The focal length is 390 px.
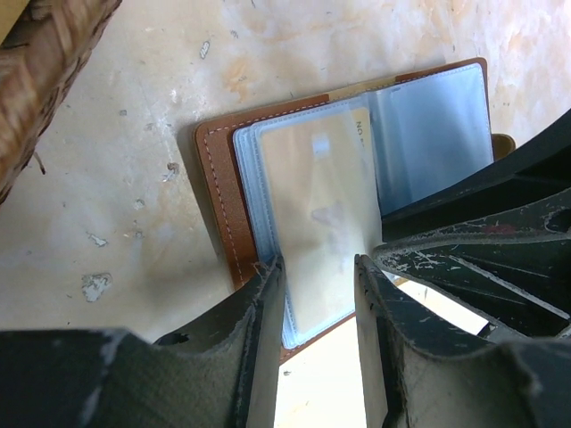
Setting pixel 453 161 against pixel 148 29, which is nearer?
pixel 148 29

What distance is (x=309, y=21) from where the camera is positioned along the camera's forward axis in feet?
0.504

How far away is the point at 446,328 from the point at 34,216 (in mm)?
113

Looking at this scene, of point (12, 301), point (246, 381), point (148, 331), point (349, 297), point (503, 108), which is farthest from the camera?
point (503, 108)

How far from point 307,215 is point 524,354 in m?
0.122

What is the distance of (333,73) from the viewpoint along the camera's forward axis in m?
0.163

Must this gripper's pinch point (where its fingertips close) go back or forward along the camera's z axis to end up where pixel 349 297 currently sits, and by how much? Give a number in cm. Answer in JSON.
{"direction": "forward", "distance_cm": 2.2}

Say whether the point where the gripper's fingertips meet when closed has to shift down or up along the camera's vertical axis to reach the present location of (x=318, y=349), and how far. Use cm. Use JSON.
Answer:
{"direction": "down", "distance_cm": 4.4}

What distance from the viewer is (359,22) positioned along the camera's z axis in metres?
0.167

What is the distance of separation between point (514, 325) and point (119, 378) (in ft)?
0.519

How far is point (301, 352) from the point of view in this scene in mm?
174

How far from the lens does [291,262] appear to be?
0.499ft

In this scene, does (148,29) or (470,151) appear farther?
(470,151)

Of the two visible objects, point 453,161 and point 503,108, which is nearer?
point 453,161

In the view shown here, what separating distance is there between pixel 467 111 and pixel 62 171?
0.590 ft

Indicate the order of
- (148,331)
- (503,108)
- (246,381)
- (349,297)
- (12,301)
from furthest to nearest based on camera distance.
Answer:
(503,108), (349,297), (148,331), (12,301), (246,381)

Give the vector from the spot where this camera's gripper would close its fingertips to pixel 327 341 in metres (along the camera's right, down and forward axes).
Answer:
(0.007, 0.042, 0.034)

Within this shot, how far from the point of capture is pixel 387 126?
16.9 centimetres

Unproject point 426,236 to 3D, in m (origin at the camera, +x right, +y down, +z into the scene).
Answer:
(0.056, 0.009, 0.148)

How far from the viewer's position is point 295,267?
15.3 cm

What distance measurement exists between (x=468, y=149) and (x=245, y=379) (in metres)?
0.173

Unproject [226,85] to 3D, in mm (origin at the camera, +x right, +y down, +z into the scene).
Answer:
(-21, -46, 139)

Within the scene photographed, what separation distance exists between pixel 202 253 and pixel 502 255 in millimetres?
112

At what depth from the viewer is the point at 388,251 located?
0.161 meters

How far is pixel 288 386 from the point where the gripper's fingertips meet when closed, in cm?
6.4

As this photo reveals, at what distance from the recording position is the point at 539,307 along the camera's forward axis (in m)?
0.143

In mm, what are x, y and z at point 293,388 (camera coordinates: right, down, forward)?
(4, 79, 174)
